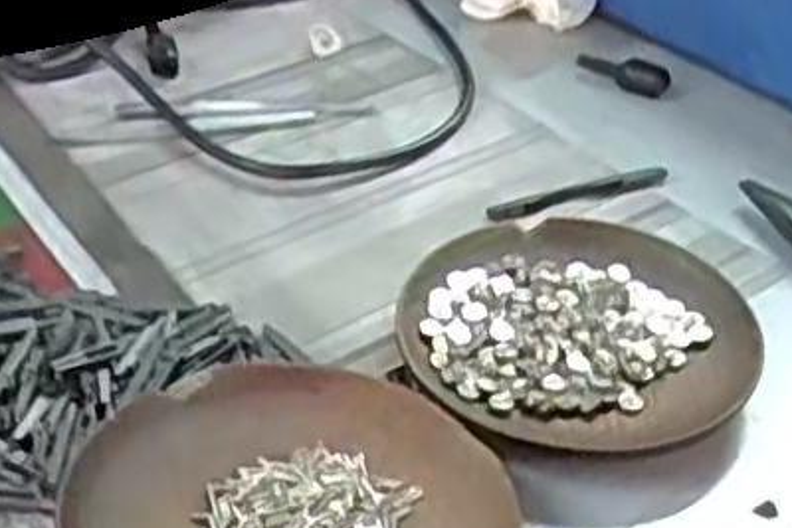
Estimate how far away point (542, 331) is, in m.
0.399
